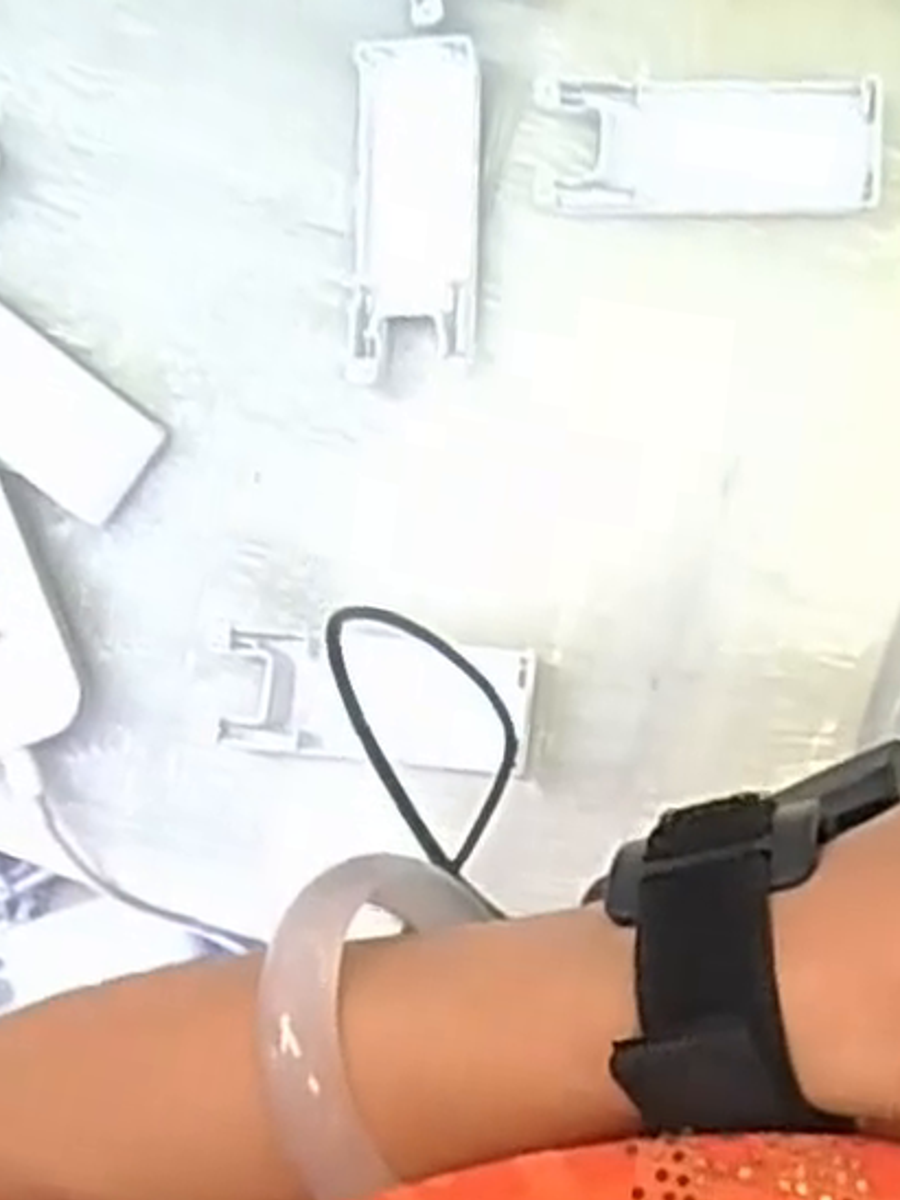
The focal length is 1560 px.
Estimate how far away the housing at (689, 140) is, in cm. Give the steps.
Edge pixels: (539, 187), (880, 185)
True size ≈ 10.8 cm
Apparent size = √((880 − 539)² + (187 − 185)²) = 341 px
Depth = focal length × true size / apparent size = 1560 × 10.8 / 341 = 49.4 cm
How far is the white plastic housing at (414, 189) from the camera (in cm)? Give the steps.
Edge pixels: (382, 38), (375, 380)
True size ≈ 11.0 cm
Apparent size = √((382 − 375)² + (380 − 38)²) = 342 px
Depth = focal length × true size / apparent size = 1560 × 11.0 / 342 = 50.2 cm
